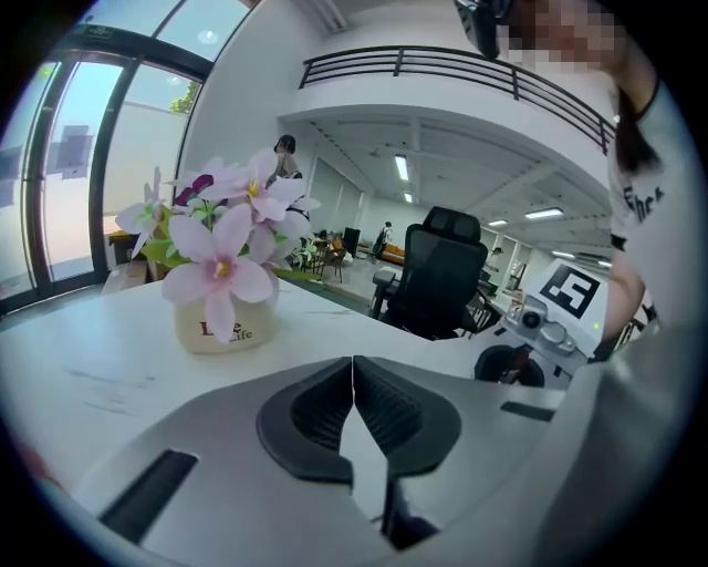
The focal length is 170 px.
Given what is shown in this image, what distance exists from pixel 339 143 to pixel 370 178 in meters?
1.960

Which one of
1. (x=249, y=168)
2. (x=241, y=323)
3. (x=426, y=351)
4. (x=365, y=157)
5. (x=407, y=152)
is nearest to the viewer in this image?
(x=249, y=168)

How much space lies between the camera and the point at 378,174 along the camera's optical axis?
171.60 inches

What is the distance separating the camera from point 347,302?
2353 millimetres

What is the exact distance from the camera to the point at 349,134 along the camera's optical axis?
264.7cm

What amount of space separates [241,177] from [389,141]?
3596 millimetres

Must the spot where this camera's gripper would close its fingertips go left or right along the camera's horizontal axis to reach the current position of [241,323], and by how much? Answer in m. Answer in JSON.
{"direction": "left", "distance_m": 0.121}

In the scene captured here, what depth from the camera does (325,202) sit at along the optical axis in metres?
3.972

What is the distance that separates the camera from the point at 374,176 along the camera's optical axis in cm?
461.3

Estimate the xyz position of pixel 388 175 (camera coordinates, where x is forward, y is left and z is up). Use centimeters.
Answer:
(424.0, -106.9, 290.8)

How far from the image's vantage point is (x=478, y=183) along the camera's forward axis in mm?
2845

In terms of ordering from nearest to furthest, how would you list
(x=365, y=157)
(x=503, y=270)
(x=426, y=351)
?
1. (x=426, y=351)
2. (x=365, y=157)
3. (x=503, y=270)

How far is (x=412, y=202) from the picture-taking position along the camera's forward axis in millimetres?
4689

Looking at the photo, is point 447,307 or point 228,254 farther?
point 447,307

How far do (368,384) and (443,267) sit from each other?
1023mm

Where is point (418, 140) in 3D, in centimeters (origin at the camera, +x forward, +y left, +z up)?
(205.0, -105.2, 214.8)

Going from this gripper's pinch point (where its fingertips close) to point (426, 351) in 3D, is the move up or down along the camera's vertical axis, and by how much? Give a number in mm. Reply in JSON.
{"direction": "down", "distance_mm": 64}

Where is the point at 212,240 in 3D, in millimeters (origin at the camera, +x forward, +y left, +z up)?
(78, 79, 21)

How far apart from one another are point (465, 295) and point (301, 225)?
1095mm

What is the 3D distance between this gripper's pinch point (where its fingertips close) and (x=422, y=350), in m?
0.177

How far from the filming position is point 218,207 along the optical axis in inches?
3.40

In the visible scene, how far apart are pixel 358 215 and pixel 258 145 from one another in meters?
3.808

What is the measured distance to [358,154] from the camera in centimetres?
344.0

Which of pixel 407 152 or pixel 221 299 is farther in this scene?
pixel 407 152

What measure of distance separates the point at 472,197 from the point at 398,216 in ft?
7.241

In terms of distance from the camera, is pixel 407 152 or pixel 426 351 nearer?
pixel 426 351

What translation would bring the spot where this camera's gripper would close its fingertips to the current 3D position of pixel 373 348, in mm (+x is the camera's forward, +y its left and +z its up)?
(113, -23, -46)
